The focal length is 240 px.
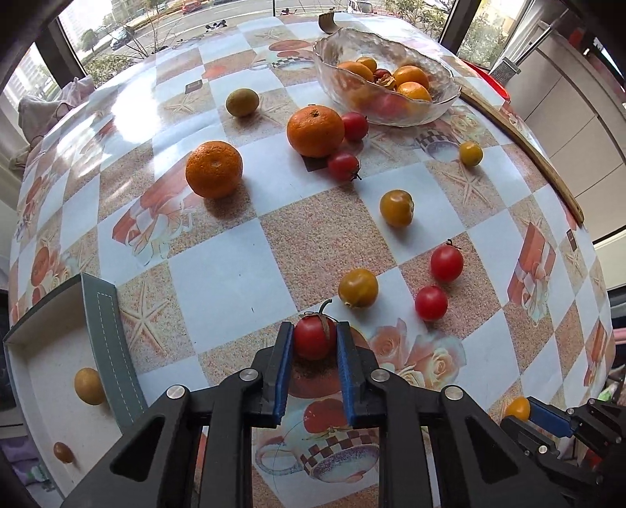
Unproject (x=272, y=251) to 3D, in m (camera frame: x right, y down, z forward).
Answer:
(-0.025, -0.009, 0.140)

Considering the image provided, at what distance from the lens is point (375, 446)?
0.113 metres

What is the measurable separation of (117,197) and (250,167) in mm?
121

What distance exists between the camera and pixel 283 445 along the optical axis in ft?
0.365

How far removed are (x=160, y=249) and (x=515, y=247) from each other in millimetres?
271

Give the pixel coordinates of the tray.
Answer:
(104,336)

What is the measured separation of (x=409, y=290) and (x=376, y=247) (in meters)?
0.033

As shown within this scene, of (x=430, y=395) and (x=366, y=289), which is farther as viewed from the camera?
(x=366, y=289)

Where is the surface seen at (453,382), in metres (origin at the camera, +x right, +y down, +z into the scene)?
(0.089, 0.074, 0.124)

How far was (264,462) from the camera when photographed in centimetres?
10.7

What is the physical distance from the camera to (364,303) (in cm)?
12.0

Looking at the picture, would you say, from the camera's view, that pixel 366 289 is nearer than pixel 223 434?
No

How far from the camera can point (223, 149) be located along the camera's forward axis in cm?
12.4

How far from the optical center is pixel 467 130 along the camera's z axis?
0.182 meters

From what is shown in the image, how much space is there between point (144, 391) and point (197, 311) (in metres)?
0.071

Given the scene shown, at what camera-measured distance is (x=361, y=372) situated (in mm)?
78

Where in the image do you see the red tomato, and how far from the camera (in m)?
(313, 339), 0.109 m

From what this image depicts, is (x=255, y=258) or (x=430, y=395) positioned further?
(x=255, y=258)

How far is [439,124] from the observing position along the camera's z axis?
0.180 m
